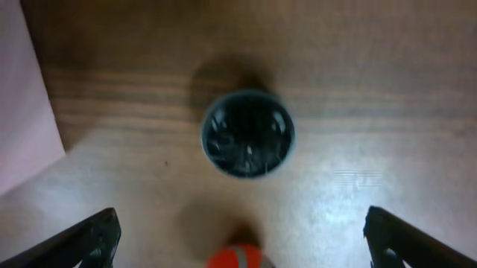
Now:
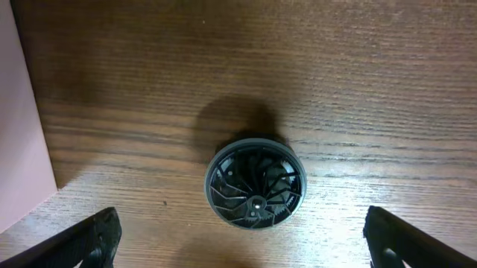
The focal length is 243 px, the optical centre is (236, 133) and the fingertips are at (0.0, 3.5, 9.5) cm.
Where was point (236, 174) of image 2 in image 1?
[230, 126]
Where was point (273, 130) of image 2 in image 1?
[264, 86]
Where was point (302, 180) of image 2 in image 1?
[292, 129]
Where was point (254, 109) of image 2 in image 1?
[246, 67]
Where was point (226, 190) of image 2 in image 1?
[221, 141]
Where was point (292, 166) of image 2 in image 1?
[281, 115]
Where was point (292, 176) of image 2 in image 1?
[282, 125]
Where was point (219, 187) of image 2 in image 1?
[215, 139]
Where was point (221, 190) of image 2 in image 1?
[217, 141]
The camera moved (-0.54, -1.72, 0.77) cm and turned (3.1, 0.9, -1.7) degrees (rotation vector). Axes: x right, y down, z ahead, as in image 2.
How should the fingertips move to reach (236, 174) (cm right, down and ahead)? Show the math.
Same point in image 1: (230, 126)
Lens distortion: small
Without the rotation = (230, 126) rotated by (-3.1, -0.9, 1.7) degrees = (226, 139)
Parallax in y = 139 − 174 = -35 px
Pixels from centre = 139 − 133 = 6 px
Depth = (focal length × move down − pixels from centre × move ahead) ÷ parallax = (243 × (-1.72) − 6 × 0.77) ÷ (-35) = (-417.96 − 4.62) ÷ (-35) = -422.58 ÷ (-35) = 12.1 cm
Right of the camera = (x − centre x) × depth ÷ focal length = (236 − 236) × 12.1 ÷ 243 = 0.0 cm
Down from the camera = (y − centre y) × depth ÷ focal length = (174 − 133) × 12.1 ÷ 243 = 2.0 cm
From the fingertips = (right, down, depth) − fingertips = (0.0, 2.0, 12.1) − (0.0, 3.5, 9.5) = (0.0, -1.5, 2.6) cm
Between the fingers? no
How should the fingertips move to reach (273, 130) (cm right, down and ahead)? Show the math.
Same point in image 1: (264, 86)
Lens distortion: small
Without the rotation = (264, 86) rotated by (-3.1, -0.9, 1.7) degrees = (261, 100)
Parallax in y = 100 − 130 = -30 px
Pixels from centre = 100 − 133 = -33 px
Depth = (focal length × move down − pixels from centre × move ahead) ÷ parallax = (243 × (-1.72) − (-33) × 0.77) ÷ (-30) = (-417.96 − (-25.41)) ÷ (-30) = -392.55 ÷ (-30) = 13.1 cm
Right of the camera = (x − centre x) × depth ÷ focal length = (273 − 236) × 13.1 ÷ 243 = 2.0 cm
Down from the camera = (y − centre y) × depth ÷ focal length = (130 − 133) × 13.1 ÷ 243 = -0.2 cm
From the fingertips = (right, down, depth) − fingertips = (2.0, -0.2, 13.1) − (0.0, 3.5, 9.5) = (2.0, -3.7, 3.6) cm
Between the fingers? no
